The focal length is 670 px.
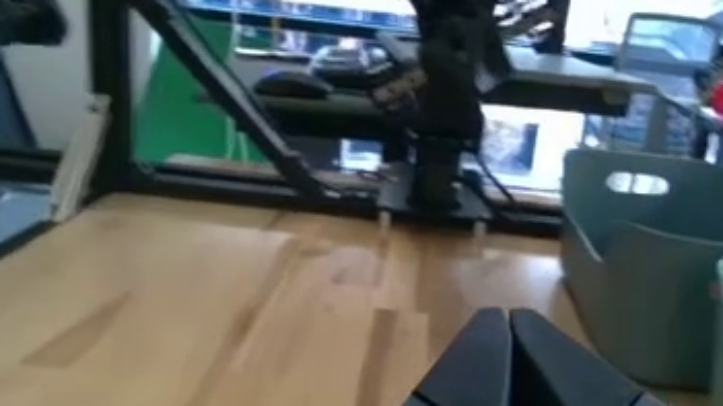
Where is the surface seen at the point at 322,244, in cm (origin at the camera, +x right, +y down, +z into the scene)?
(-3.7, 4.2, 68.5)

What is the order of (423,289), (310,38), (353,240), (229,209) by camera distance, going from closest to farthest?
(423,289) → (353,240) → (229,209) → (310,38)

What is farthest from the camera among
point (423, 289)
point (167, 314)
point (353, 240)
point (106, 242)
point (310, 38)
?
point (310, 38)

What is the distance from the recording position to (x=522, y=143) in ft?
10.009

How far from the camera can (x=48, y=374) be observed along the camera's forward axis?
441 mm

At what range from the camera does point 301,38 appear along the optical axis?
359.7 centimetres

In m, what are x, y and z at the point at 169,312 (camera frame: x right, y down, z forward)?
(-0.143, 0.083, 0.526)

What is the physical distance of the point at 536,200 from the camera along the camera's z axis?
0.820 metres

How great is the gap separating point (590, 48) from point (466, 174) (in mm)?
2984

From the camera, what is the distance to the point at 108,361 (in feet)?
1.498

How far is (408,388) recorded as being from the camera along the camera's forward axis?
1.455 feet

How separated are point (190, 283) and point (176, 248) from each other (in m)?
0.081

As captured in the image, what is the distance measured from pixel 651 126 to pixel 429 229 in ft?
7.618

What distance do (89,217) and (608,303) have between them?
51.4cm

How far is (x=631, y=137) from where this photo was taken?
2.726 metres

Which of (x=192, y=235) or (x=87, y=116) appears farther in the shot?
(x=87, y=116)

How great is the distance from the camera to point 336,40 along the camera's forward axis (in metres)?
3.582

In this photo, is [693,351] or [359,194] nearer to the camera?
[693,351]

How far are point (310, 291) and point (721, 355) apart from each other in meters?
0.333

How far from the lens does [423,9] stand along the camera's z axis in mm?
585

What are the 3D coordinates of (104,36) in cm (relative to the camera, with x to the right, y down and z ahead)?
(-26.2, -17.2, 73.1)

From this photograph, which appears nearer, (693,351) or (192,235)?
(693,351)

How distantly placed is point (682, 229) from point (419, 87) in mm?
315
